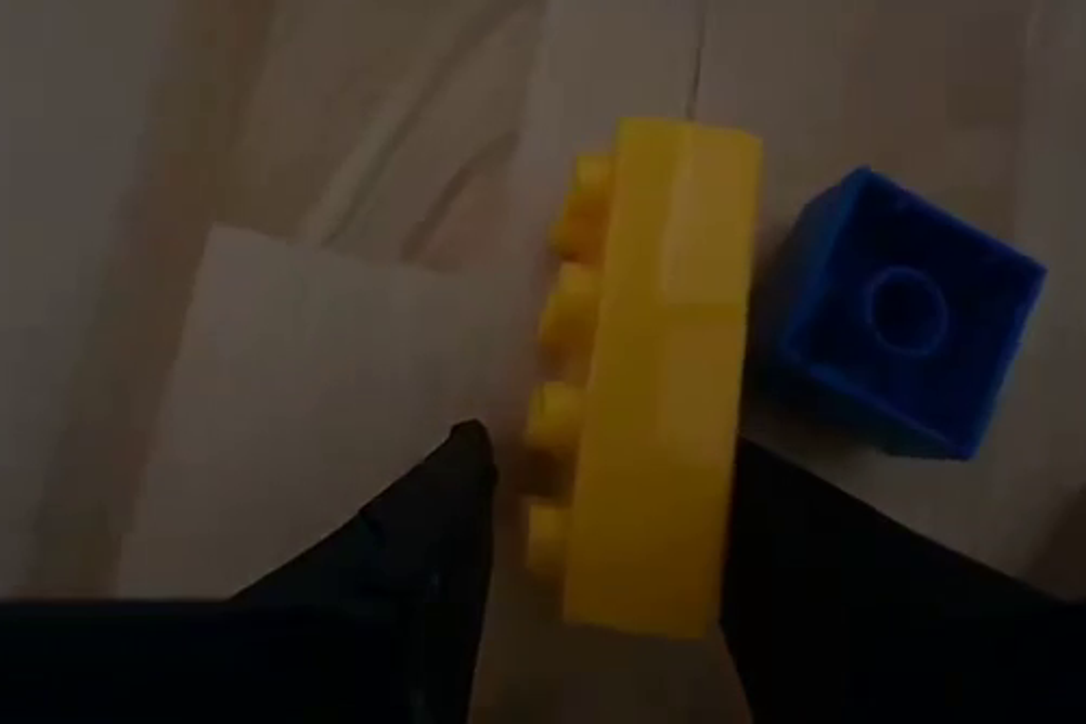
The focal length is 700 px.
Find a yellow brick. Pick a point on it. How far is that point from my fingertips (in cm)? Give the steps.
Where the fingertips would meet: pixel (598, 462), depth: about 11.0 cm
Yellow brick: pixel (657, 367), depth: about 8.8 cm
Forward = object depth - fingertip depth = 8.8 - 11.0 = -2.2 cm
Right of the fingertips: about 0.5 cm
Down from the fingertips: about -1.6 cm
Total distance = sqrt(forward^2 + right^2 + down^2) = sqrt((-2.2)^2 + 0.5^2 + (-1.6)^2) = 2.8 cm
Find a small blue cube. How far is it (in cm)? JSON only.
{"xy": [909, 319], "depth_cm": 10.4}
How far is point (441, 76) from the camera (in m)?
0.12
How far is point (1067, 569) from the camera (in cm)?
11.6
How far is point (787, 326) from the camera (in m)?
0.10
